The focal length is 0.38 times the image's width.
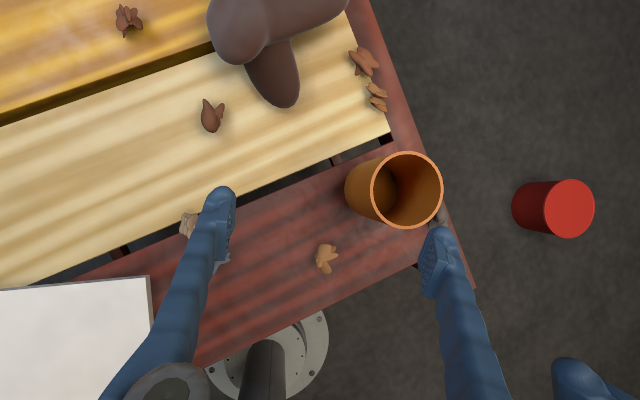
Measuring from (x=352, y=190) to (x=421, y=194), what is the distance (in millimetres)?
99

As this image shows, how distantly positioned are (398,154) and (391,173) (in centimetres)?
13.1

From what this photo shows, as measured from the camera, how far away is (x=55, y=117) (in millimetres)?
378

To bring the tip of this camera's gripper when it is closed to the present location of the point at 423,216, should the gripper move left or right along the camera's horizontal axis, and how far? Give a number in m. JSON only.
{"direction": "right", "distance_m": 0.129}

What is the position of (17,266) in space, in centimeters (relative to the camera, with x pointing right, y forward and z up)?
(-44.0, 38.0, -9.7)

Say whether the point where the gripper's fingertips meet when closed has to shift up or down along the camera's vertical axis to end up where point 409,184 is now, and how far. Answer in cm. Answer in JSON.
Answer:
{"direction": "up", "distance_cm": 4.2}

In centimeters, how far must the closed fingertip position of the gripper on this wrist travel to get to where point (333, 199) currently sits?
27.0

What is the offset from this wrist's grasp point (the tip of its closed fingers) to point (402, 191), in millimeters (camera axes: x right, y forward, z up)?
(131, 261, 32)

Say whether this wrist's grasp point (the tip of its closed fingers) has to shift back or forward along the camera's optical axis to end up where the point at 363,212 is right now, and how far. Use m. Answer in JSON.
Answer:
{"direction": "forward", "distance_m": 0.211}

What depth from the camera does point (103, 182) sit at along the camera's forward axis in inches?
15.41

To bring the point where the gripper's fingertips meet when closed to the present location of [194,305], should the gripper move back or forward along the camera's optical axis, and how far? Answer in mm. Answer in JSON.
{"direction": "back", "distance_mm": 89}

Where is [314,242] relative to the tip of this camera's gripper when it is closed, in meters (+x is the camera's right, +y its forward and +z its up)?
(-0.016, 0.268, -0.054)

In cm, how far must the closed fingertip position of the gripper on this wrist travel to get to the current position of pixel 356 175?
22.8

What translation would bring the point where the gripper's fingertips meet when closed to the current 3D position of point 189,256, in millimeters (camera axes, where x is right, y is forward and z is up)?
(-60, -68, -5)

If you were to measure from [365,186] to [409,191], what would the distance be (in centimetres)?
11.3

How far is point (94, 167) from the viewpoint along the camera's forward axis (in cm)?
38.9

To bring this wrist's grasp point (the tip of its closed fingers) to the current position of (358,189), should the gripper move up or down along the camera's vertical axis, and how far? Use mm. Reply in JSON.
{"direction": "up", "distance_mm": 32}

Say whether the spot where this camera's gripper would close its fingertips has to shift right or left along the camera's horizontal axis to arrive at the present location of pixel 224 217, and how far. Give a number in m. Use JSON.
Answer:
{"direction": "left", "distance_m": 0.057}

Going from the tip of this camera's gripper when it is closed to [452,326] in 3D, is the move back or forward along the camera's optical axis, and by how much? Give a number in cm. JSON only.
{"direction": "back", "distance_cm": 7.2}

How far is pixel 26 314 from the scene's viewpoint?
372mm
